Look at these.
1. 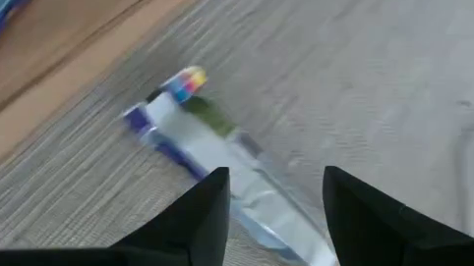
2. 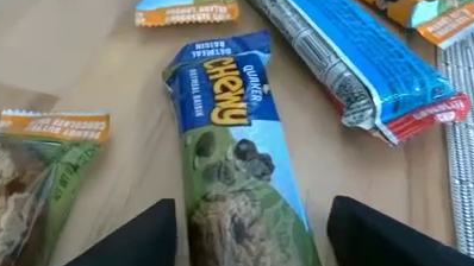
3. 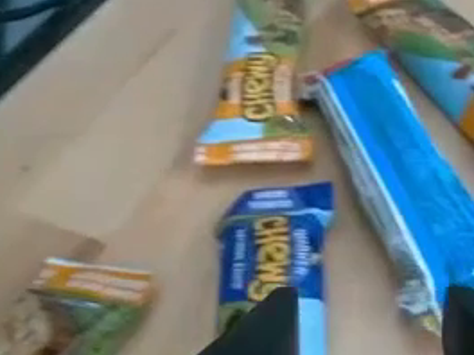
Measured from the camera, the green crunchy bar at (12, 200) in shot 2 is 3.9 inches away.
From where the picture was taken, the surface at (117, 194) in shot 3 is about 8.7 inches away.
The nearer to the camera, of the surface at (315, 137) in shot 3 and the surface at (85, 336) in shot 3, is the surface at (85, 336) in shot 3.
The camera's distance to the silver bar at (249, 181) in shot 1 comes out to 5.0 inches.
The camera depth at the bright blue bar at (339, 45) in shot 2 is 5.2 inches.
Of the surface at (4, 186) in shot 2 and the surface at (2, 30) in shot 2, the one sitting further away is the surface at (2, 30) in shot 2.
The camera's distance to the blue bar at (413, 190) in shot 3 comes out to 6.9 inches.
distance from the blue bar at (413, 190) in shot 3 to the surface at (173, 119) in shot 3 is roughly 4.3 inches
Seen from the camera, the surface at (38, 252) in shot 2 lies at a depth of 3.8 inches.
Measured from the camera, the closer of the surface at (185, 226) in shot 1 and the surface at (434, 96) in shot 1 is the surface at (185, 226) in shot 1.
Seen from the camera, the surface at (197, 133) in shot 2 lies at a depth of 4.5 inches.
